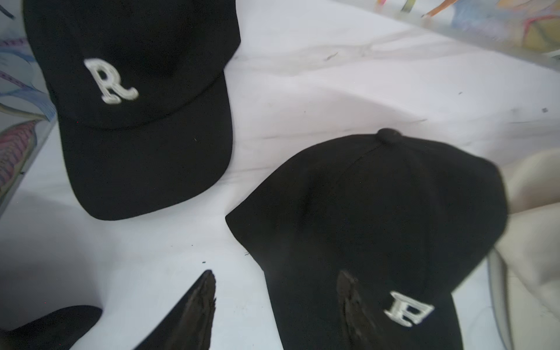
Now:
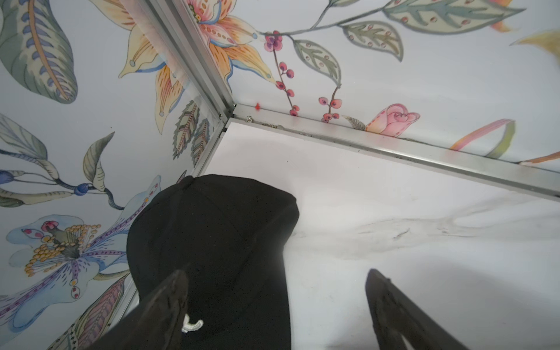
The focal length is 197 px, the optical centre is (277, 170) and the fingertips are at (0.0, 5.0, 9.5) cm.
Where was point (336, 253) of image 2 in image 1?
[274, 71]
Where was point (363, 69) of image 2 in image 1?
out of view
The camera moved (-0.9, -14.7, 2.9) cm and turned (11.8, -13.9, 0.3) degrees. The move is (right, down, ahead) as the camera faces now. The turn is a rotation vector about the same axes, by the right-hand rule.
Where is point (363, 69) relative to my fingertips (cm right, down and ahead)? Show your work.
In image 1: out of view, so can't triangulate
Estimated depth ≈ 21.8 cm
Right of the camera ≈ 9.5 cm
Down from the camera ≈ -10.5 cm
Offset = (right, down, depth) - fingertips = (9.5, -10.5, 21.8) - (0.0, 5.0, 9.5) = (9.5, -15.5, 12.3) cm
Is that point where the fingertips would close? no
